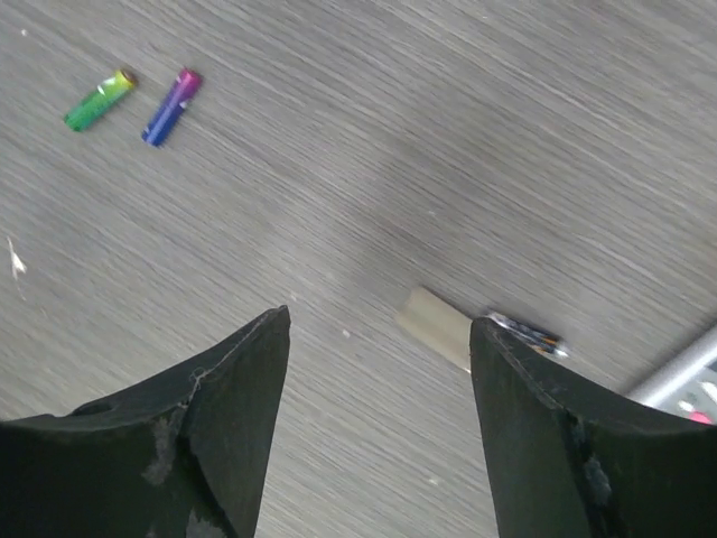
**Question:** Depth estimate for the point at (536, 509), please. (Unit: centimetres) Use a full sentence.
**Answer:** The point at (536, 509) appears at a camera distance of 8.3 cm.

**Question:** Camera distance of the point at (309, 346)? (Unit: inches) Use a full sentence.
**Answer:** The point at (309, 346) is at a depth of 10.5 in.

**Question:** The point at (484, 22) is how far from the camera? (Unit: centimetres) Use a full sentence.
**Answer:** From the viewpoint of this photo, the point at (484, 22) is 23.0 cm away.

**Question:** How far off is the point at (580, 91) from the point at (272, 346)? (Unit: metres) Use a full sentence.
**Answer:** The point at (580, 91) lies at a distance from the point at (272, 346) of about 0.192 m.

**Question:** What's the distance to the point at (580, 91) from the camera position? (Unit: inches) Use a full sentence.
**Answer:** Relative to the camera, the point at (580, 91) sits at a depth of 8.9 in.

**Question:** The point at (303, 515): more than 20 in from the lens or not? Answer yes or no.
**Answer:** no

